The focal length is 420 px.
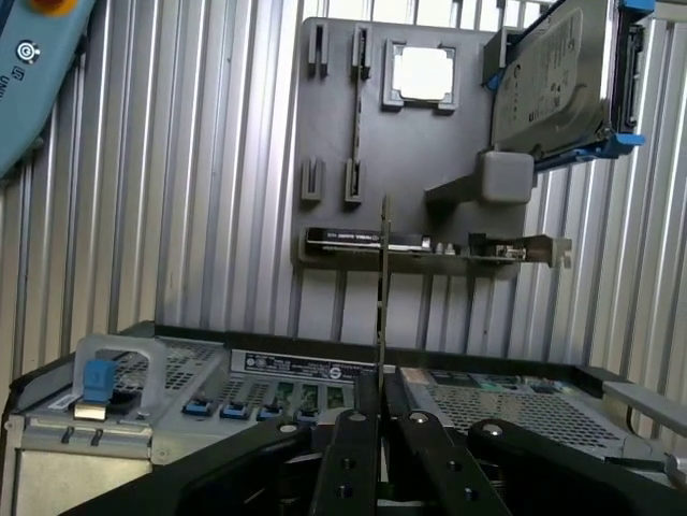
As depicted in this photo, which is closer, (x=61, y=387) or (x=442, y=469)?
(x=442, y=469)

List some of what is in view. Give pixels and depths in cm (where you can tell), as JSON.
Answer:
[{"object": "fixture", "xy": [345, 129], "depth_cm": 36.8}, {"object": "ram", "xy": [383, 281]}]

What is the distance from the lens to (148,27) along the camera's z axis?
0.361 meters

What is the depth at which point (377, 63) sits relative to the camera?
0.364m

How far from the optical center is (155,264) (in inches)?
14.62

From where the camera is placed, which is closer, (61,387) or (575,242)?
(61,387)

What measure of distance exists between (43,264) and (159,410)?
22.4 centimetres

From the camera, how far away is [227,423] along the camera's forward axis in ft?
0.740

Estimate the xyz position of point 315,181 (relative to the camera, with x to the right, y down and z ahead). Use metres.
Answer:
(-0.023, -0.069, 0.359)

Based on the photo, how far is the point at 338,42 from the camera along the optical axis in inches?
14.32

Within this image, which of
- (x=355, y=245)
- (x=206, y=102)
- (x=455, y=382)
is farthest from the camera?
(x=206, y=102)

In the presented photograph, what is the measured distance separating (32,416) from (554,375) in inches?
15.10

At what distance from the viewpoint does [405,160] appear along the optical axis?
0.372m

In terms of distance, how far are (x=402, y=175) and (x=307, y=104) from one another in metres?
0.103

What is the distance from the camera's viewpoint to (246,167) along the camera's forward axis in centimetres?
37.2

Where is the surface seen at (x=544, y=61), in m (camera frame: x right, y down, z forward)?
(0.140, -0.139, 0.289)

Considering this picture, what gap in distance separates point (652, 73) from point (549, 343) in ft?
0.885

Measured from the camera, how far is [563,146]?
0.266 metres
